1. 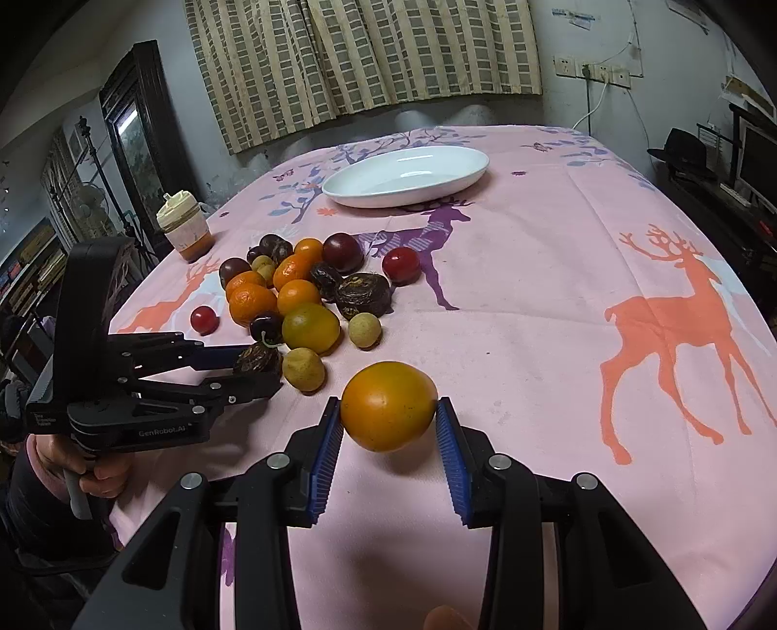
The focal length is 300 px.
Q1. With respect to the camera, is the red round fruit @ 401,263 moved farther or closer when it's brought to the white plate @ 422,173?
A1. farther

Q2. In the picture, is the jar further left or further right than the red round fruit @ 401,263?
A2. left

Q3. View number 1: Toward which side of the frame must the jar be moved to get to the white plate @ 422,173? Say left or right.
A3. right

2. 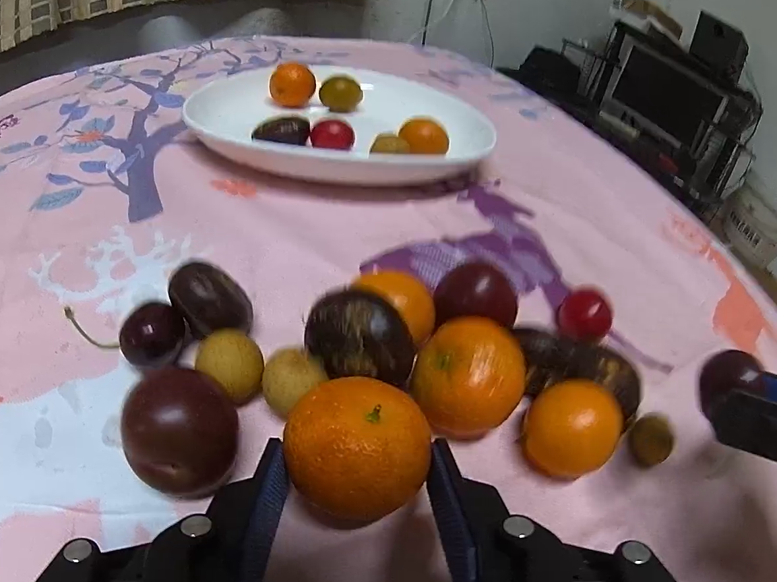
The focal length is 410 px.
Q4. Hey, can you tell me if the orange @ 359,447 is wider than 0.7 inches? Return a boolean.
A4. true

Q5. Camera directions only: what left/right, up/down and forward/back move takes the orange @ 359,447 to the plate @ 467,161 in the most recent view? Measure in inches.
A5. 2.8 inches to the right / 5.8 inches up / 5.3 inches forward

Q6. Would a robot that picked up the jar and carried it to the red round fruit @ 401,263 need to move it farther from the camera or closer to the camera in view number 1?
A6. closer

